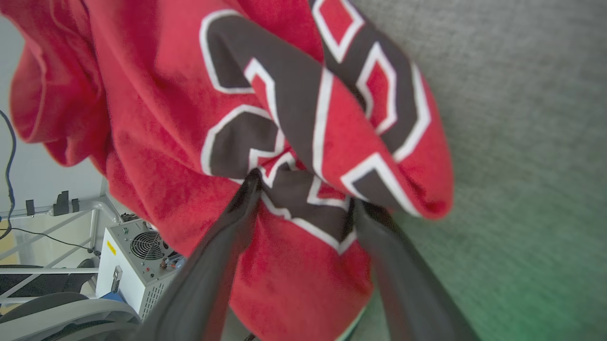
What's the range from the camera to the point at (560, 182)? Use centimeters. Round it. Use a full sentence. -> From where the picture was taken, the point at (560, 182) is about 5cm away.
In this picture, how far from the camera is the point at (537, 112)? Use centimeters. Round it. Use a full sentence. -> From the look of it, the point at (537, 112) is 5cm from the camera.
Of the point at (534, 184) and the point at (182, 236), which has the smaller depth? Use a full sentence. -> Of the point at (534, 184) and the point at (182, 236), the camera is closer to the point at (534, 184).
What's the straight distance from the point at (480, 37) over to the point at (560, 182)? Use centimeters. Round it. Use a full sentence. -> The straight-line distance between the point at (480, 37) and the point at (560, 182) is 4cm.
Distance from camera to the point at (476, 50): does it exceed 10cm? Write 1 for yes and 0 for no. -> 0
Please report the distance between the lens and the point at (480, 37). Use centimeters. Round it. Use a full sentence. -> Along the camera's viewing axis, the point at (480, 37) is 5cm out.
